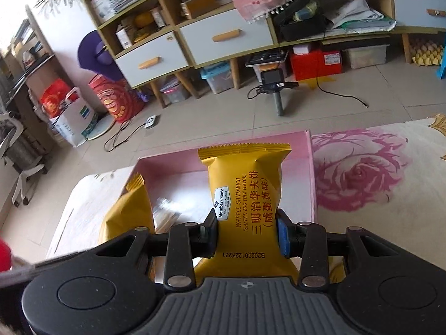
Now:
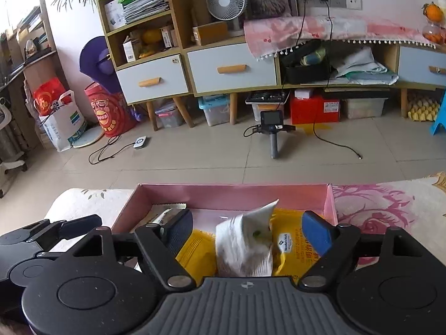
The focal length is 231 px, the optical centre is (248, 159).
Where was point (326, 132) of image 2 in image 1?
[330, 84]
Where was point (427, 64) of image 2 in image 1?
[424, 7]
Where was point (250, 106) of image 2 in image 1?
[252, 68]
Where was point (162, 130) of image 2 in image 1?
[170, 105]
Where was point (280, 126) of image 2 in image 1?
[282, 83]
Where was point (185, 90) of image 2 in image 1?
[185, 64]
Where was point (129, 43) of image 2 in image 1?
[122, 31]
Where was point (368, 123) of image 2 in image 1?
[372, 71]
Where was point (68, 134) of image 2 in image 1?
[81, 129]
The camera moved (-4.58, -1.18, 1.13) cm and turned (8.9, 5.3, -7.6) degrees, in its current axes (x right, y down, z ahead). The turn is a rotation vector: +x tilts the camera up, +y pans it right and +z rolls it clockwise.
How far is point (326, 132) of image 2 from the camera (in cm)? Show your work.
Same point in image 1: (330, 84)
Lens distortion: too large to triangulate
Depth ≈ 96.0 cm
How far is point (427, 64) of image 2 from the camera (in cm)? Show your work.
Same point in image 1: (424, 7)
Lens distortion: too large to triangulate
Depth ≈ 73.7 cm
